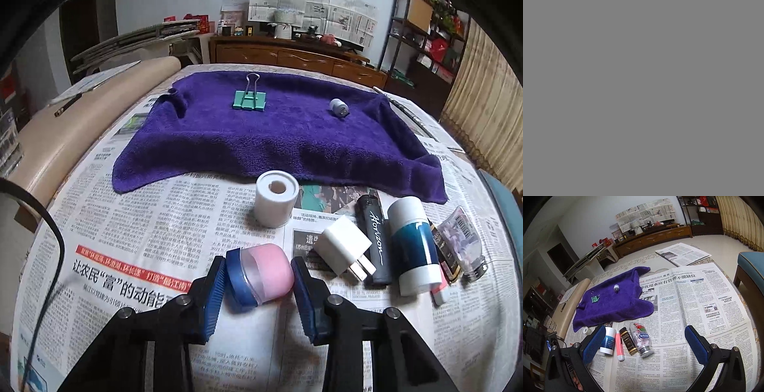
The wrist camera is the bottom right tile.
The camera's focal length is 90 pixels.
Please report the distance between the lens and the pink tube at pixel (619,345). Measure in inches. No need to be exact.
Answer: 8 inches
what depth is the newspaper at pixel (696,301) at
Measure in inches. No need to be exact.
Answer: 9 inches
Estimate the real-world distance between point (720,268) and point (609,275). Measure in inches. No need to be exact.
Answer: 24 inches
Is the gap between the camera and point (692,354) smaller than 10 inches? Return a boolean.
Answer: true
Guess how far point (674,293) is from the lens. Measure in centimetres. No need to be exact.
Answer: 26 centimetres
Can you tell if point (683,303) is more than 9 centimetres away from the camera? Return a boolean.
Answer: true
